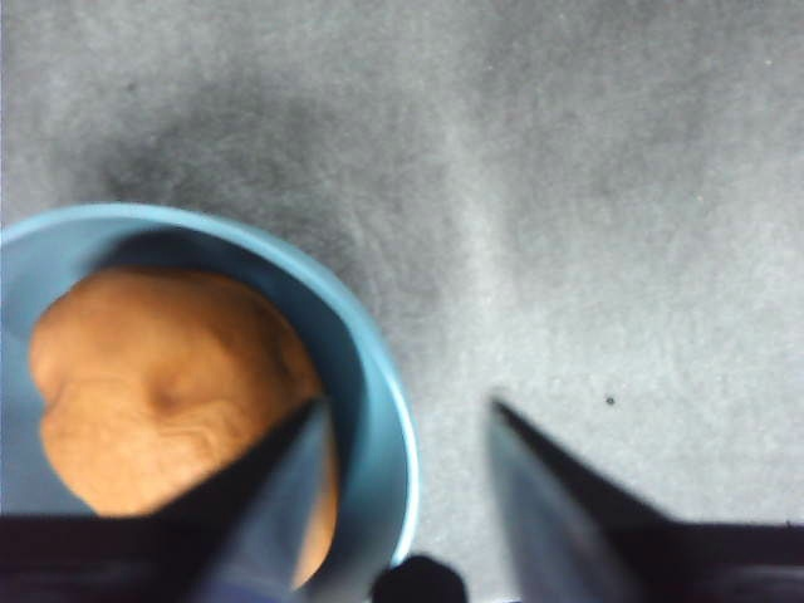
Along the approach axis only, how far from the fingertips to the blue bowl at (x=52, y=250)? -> Only counting the approach direction, the blue bowl at (x=52, y=250) is forward of the fingertip plane by 1.0 cm.
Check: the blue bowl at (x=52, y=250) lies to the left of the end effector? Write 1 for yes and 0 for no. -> 1
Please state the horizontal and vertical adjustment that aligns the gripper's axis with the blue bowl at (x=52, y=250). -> To center the blue bowl at (x=52, y=250) on the tool axis, the gripper moves 8.2 cm left and 3.6 cm up.
